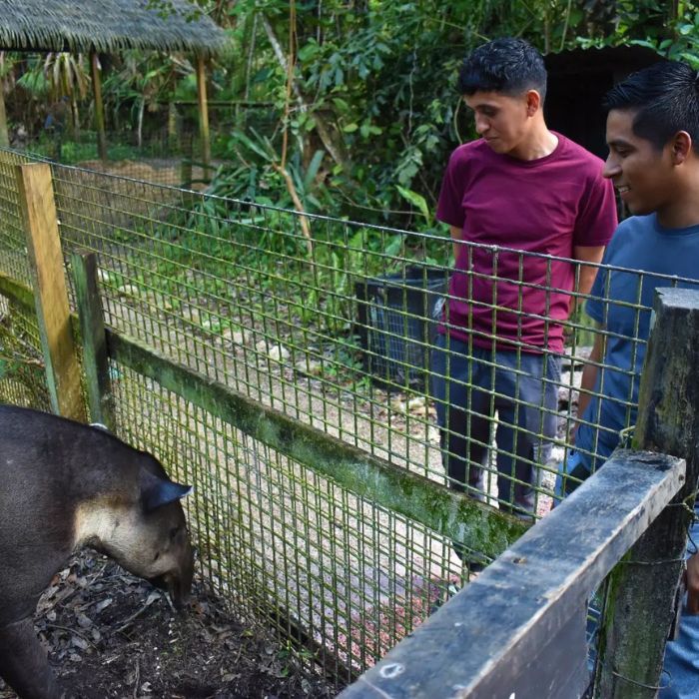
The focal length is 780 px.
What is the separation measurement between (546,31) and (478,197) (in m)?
6.06

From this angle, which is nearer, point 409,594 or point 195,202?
point 409,594

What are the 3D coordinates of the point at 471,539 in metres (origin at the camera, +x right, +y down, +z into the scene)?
(0.33, 0.51, 2.08)

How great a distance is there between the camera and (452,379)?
1.91m

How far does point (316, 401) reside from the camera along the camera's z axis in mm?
5699

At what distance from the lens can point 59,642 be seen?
11.2 ft

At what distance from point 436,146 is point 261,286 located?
7646 mm

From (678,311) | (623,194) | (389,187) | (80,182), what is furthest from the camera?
(389,187)

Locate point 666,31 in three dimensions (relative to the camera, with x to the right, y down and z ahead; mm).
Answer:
(2892, -2901, 7086)

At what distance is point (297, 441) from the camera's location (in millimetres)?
2596

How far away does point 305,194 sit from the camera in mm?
9797

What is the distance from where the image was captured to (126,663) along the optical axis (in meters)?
3.24

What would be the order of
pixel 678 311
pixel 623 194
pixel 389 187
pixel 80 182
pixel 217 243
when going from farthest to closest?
pixel 389 187
pixel 80 182
pixel 217 243
pixel 623 194
pixel 678 311

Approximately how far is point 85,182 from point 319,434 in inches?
81.6

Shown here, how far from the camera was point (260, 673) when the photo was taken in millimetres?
3082

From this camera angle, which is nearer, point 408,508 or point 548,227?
point 408,508

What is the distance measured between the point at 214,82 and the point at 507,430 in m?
20.0

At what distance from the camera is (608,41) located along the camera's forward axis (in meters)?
7.38

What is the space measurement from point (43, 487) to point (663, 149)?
2448 mm

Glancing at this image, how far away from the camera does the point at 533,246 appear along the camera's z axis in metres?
2.95

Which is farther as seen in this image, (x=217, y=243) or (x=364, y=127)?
(x=364, y=127)

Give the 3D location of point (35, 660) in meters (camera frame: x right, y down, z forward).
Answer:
(-1.19, 1.18, 2.94)

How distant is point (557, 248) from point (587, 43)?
4.81 meters
